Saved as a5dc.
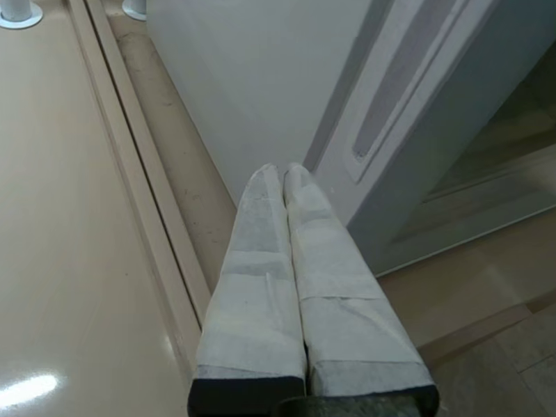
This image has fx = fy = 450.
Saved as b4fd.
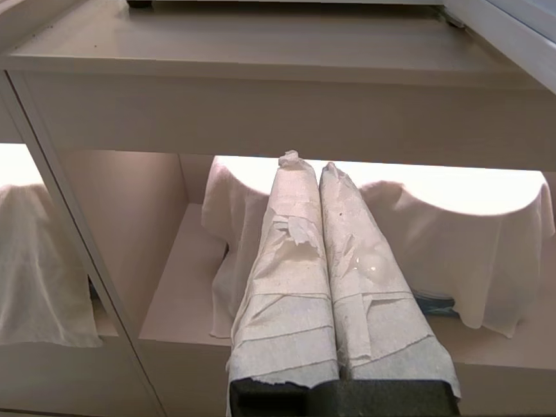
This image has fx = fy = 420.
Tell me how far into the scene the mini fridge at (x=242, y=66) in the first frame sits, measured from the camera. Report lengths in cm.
33.8

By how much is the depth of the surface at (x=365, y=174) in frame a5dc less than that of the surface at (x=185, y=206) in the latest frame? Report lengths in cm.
68.7

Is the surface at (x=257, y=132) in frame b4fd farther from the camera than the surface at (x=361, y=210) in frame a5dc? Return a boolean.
true

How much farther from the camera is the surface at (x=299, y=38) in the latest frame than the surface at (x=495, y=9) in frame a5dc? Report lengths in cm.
22.6

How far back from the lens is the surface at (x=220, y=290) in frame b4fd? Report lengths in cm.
74.5

